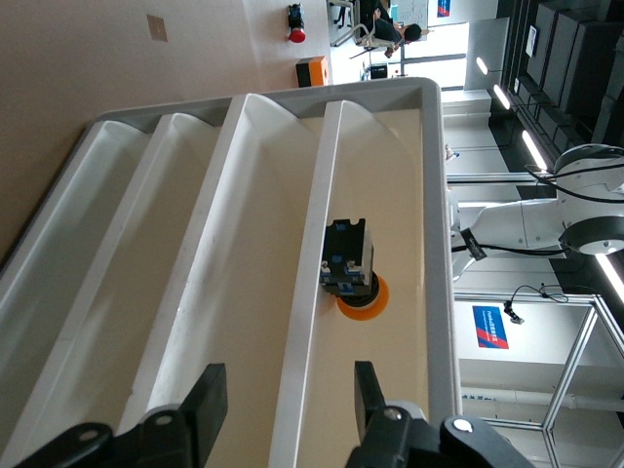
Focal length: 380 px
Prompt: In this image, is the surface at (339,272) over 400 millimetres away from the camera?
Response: no

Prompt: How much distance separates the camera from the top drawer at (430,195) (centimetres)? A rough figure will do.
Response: around 21 centimetres

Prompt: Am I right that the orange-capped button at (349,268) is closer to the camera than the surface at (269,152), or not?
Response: yes

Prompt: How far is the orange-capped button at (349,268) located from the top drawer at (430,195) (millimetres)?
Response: around 61 millimetres

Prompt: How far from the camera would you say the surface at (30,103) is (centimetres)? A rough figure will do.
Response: around 27 centimetres

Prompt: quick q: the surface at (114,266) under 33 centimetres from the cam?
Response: yes

